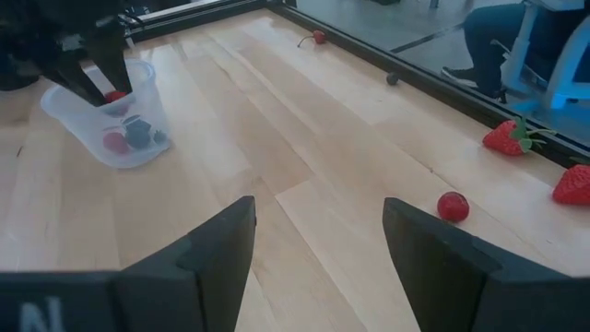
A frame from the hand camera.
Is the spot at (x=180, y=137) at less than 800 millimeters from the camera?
Yes
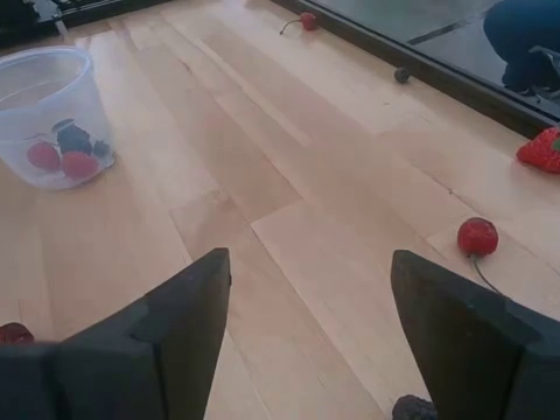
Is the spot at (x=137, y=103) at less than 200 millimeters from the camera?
No
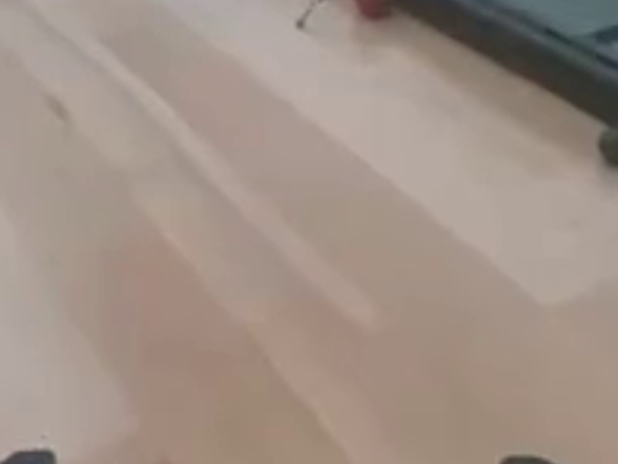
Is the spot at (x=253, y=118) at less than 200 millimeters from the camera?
No
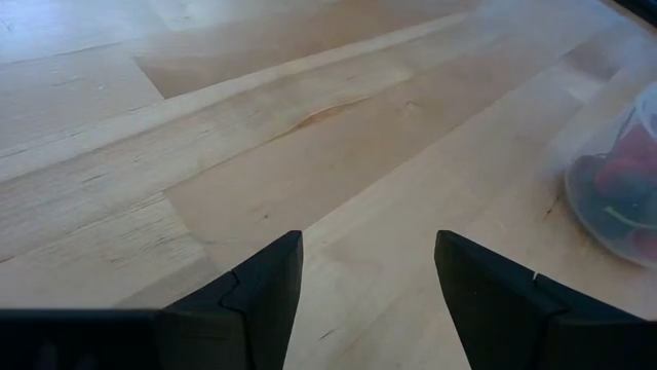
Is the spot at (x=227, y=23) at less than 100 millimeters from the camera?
No
